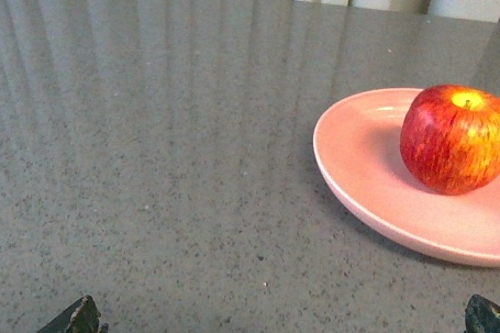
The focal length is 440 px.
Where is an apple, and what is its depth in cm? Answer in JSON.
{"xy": [457, 132], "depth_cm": 26.9}
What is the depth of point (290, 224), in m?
0.290
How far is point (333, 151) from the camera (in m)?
0.331
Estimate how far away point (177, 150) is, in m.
0.351
